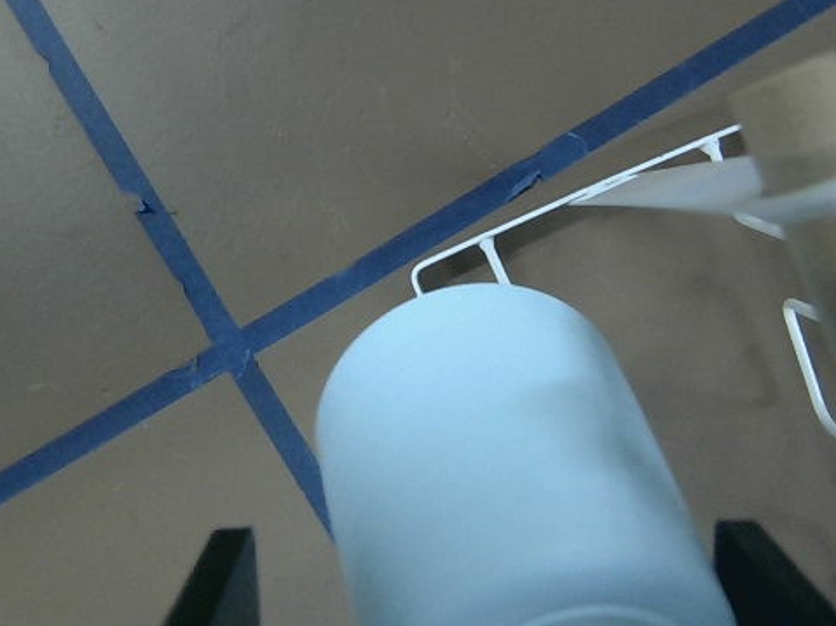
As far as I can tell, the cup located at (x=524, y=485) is 130mm from the camera.
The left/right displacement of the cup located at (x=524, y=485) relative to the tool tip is 5mm to the right.
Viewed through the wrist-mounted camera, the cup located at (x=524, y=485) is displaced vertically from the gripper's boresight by 24mm up.
